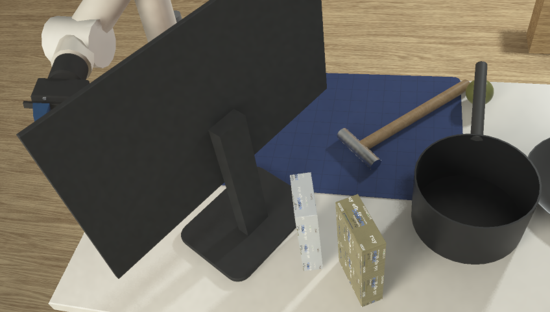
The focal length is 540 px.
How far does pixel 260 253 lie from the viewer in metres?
0.97

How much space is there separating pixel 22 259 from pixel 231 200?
1.48 metres

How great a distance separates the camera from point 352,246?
2.642ft

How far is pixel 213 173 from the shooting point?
86.8 cm

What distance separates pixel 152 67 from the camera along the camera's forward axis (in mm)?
667

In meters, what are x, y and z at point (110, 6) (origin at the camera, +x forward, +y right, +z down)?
(0.851, -0.260, -0.236)

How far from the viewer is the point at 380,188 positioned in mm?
1042

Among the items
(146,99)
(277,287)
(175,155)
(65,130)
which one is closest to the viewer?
(65,130)

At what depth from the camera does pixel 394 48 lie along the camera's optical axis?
103.03 inches

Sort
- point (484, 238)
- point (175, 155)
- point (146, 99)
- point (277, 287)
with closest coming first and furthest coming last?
point (146, 99) < point (175, 155) < point (484, 238) < point (277, 287)

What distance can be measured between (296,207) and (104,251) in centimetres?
28.8

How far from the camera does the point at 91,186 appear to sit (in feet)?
2.23

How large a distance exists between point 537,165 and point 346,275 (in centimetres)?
42.7

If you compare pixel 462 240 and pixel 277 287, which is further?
pixel 277 287

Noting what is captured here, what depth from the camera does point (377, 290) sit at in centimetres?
86.4

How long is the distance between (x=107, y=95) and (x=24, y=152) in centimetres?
204.6

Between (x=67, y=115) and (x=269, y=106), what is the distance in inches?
14.76

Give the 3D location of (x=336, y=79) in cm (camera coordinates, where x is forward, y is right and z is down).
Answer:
(126.2, 14.4, -17.9)

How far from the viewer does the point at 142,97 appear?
678 mm

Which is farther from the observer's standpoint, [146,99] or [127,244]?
[127,244]

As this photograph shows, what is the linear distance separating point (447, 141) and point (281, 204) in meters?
0.33

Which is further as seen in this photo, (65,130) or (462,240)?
(462,240)

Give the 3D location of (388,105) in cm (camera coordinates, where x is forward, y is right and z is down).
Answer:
(118.6, 25.0, -11.1)
